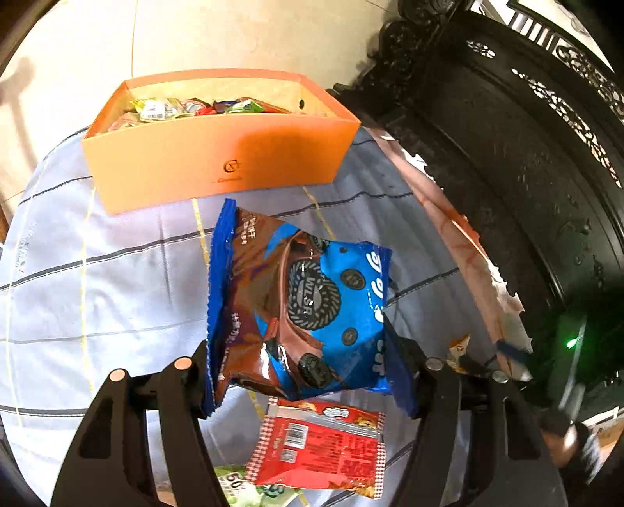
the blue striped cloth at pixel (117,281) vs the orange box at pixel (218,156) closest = the blue striped cloth
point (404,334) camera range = 259 millimetres
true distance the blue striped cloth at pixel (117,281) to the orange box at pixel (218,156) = 177 millimetres
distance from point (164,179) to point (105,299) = 147 millimetres
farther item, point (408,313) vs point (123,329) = point (408,313)
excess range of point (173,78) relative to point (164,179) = 43 millimetres
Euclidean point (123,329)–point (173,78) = 386 millimetres
